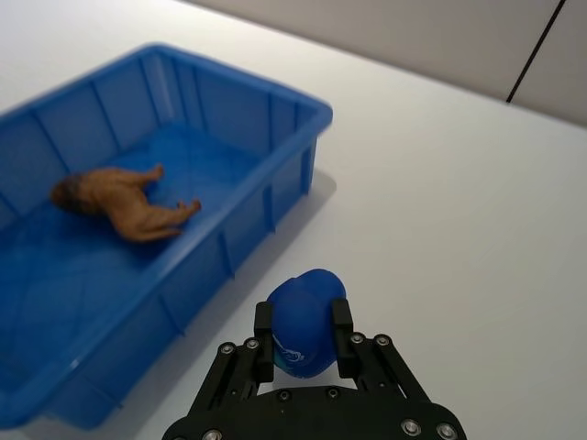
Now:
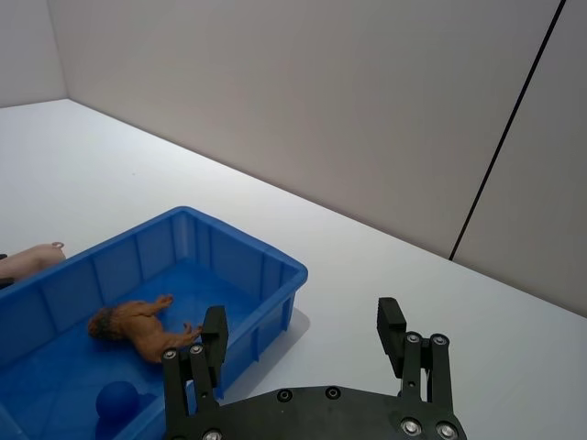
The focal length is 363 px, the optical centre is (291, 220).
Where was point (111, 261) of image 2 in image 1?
[66, 120]
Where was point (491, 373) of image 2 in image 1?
[570, 231]
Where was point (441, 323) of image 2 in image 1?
[502, 176]
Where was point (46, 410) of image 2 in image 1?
[15, 303]
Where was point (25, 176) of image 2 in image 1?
out of view
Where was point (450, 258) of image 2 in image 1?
[508, 99]
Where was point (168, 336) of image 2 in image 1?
[153, 210]
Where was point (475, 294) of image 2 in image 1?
[543, 141]
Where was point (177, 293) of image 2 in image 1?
[165, 161]
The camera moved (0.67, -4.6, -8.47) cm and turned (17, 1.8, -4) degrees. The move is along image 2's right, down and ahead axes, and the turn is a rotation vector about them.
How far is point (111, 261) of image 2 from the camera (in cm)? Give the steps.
Match in image 1: (66, 120)
Lens distortion: small
Corrected for the turn = (66, 120) rotated by (-17, -1.8, 4) degrees = (64, 214)
Shift in x = 64 - 111 = -47 px
Pixels from centre = 64 - 291 = -227 px
Depth = (focal length × move right - pixels from centre × move ahead) / shift = (363 × 0.67 - (-227) × (-8.47)) / (-47) = (243.21 - 1922.69) / (-47) = -1679.48 / (-47) = 35.7 cm
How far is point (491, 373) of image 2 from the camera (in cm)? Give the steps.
Match in image 1: (570, 231)
Lens distortion: small
Corrected for the turn = (570, 231) rotated by (-17, -1.8, 4) degrees = (564, 362)
Shift in x = 564 - 491 = 73 px
Pixels from centre = 564 - 291 = 273 px
Depth = (focal length × move right - pixels from centre × move ahead) / shift = (363 × 0.67 - 273 × (-8.47)) / 73 = (243.21 - (-2312.31)) / 73 = 2555.52 / 73 = 35.0 cm
